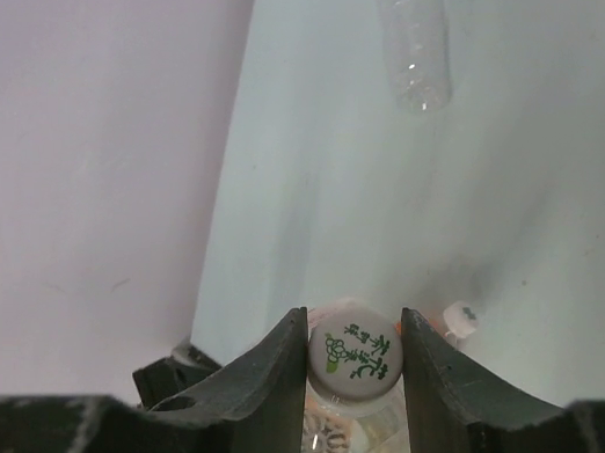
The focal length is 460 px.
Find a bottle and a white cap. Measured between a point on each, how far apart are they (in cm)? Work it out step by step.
Bottle: pixel (413, 13), depth ≈ 52.3 cm
White cap: pixel (356, 355), depth ≈ 12.8 cm
Difference across the image ≈ 32.5 cm
Depth difference = 52.3 - 12.8 = 39.5 cm
Distance = √(difference across the image² + depth difference²) = √(32.5² + 39.5²) = 51.2 cm
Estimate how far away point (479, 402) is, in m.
0.073
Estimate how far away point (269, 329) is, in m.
0.658
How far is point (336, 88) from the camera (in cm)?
60.6
